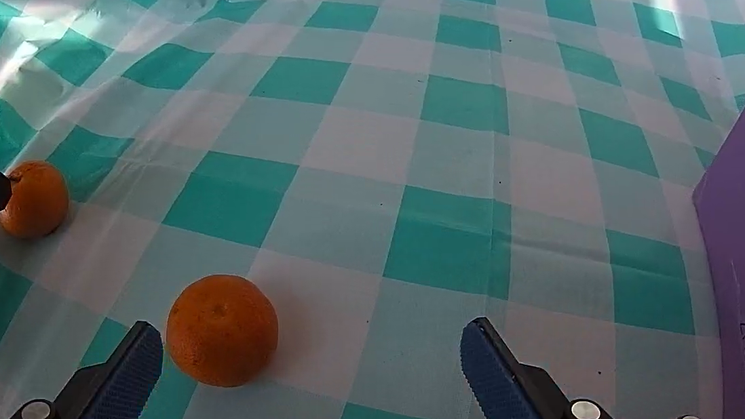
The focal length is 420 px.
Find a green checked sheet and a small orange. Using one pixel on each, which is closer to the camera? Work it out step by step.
Green checked sheet: at (414, 91), depth ≈ 26.2 cm
Small orange: at (222, 323), depth ≈ 13.2 cm
Depths: 13.2 < 26.2
Closer to the camera: small orange
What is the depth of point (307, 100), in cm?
26.1
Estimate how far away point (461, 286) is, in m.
0.169
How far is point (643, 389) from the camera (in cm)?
12.6
